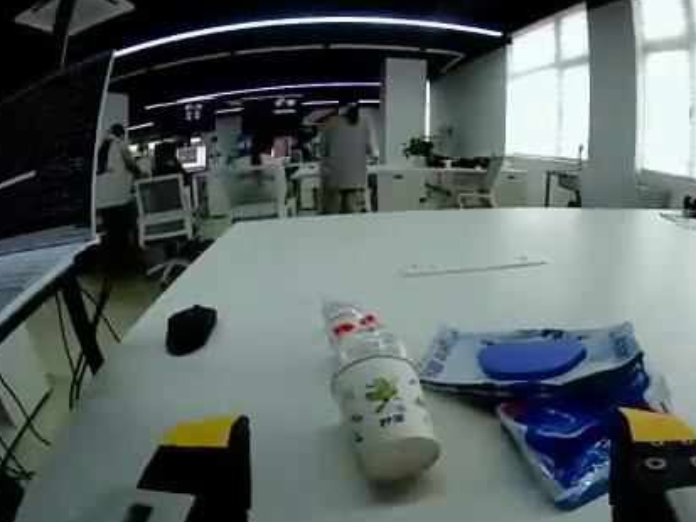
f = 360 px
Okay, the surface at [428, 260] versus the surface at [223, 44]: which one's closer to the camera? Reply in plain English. Of the surface at [223, 44] and the surface at [428, 260], the one nearer the lens is the surface at [428, 260].
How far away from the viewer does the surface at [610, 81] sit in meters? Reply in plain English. The surface at [610, 81] is at a depth of 2.24 m.
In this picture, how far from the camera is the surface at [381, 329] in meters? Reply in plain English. The surface at [381, 329] is at a depth of 0.33 m.
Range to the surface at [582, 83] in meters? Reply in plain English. The depth of the surface at [582, 83] is 2.75 m.
